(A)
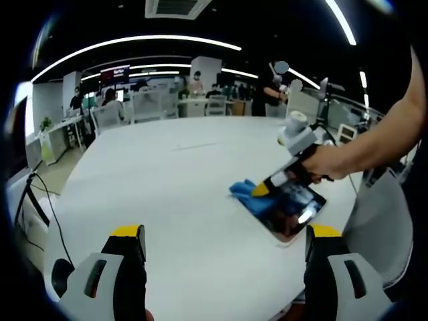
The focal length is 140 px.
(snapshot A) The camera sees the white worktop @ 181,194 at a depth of 32.5 centimeters.
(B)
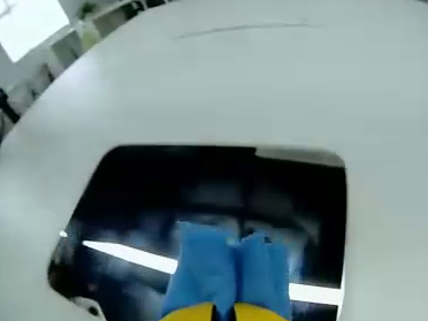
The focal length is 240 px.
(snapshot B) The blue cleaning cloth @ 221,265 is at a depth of 10.8 centimeters.
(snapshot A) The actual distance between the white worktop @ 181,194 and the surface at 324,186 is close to 45.8 centimeters.
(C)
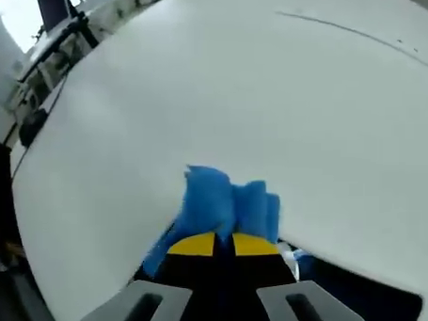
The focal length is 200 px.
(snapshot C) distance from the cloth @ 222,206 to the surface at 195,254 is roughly 3.9 centimeters
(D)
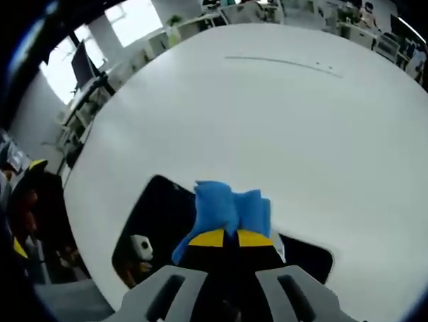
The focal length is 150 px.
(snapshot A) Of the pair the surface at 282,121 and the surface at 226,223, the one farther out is the surface at 282,121.
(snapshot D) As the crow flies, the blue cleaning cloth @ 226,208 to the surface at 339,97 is 25.3 centimeters.
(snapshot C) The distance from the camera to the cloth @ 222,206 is 11.7 centimeters.
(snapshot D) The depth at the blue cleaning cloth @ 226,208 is 11.2 centimeters.
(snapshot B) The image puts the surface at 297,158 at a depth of 17.3 centimeters.
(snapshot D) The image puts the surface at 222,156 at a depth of 17.4 centimeters.
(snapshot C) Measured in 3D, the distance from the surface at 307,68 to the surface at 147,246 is 24.1 centimeters.
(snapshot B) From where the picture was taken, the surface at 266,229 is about 14.2 centimeters away.
